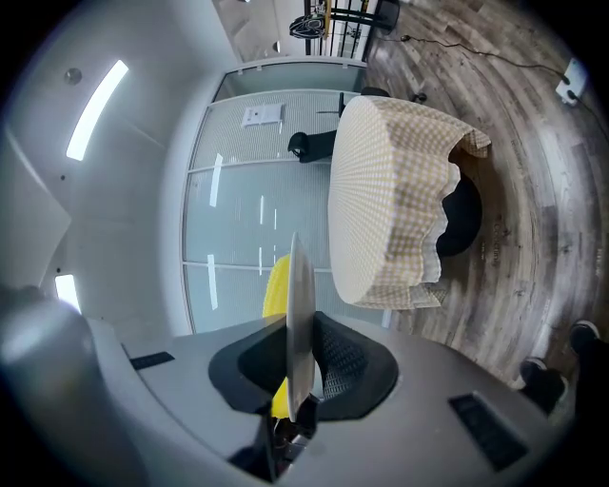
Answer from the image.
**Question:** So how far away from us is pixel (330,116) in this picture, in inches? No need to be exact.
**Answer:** Pixel (330,116) sits about 52in away.

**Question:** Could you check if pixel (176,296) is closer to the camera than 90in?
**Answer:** yes

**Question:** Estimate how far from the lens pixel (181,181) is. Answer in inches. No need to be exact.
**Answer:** About 54in from the camera.

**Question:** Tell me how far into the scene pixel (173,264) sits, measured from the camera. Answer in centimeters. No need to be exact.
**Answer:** 139cm or so.

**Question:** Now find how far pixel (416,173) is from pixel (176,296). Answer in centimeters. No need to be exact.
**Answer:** Roughly 232cm.

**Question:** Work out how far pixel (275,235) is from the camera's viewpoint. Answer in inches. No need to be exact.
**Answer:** I'd say 53in.

